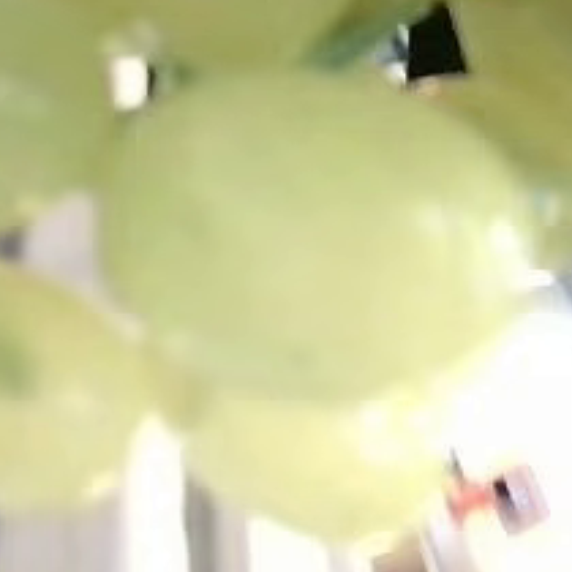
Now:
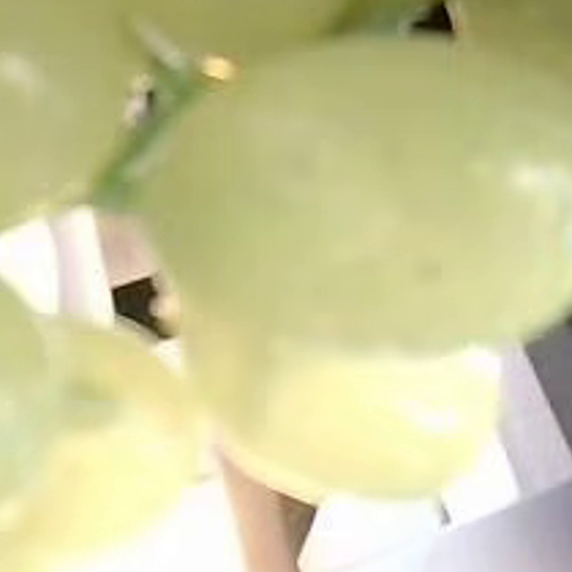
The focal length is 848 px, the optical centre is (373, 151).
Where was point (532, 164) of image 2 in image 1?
moved
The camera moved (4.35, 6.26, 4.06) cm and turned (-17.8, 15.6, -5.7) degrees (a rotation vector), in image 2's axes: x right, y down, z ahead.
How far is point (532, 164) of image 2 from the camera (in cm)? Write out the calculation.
Match in image 1: it moved, so can't triangulate
Depth by eye ≈ 7.1 cm
